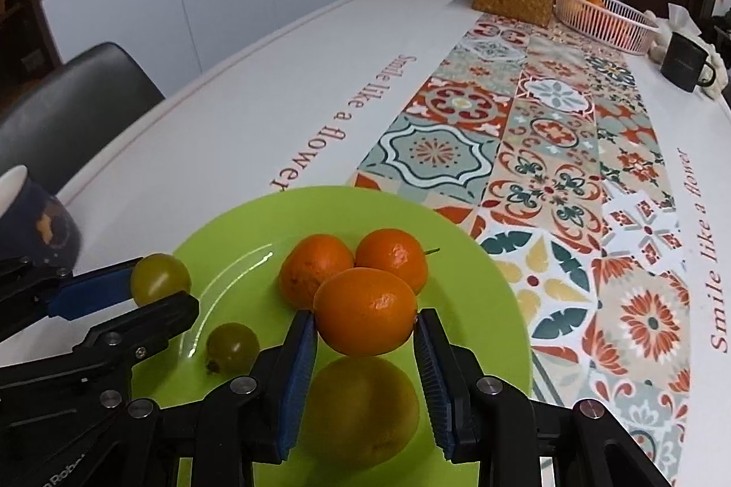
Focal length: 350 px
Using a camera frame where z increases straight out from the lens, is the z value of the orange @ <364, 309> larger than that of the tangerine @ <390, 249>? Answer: no
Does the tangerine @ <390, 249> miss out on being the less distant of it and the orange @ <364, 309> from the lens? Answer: yes
